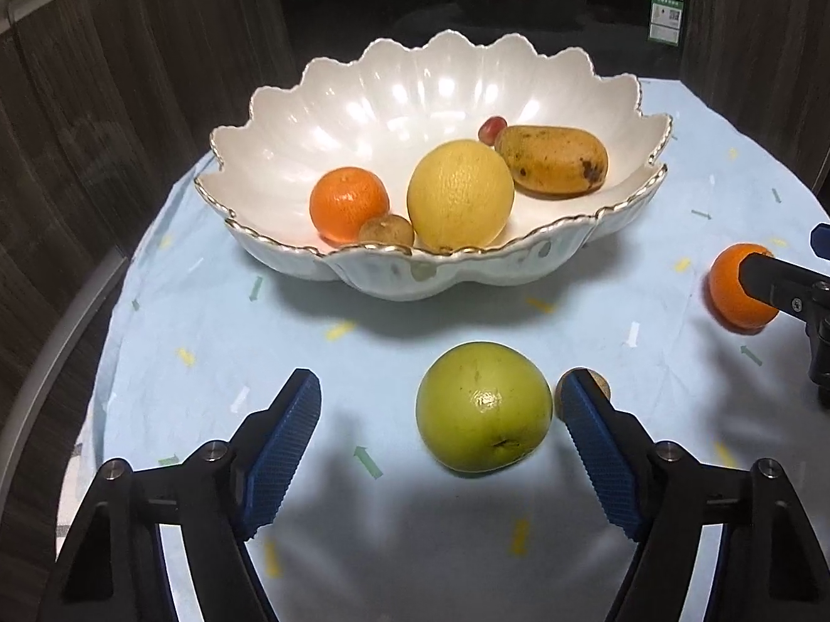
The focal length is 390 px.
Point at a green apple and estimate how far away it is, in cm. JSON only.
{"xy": [483, 405], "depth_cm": 11.4}
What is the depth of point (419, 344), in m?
0.177
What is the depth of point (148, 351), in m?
0.175
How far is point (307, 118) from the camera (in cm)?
27.3
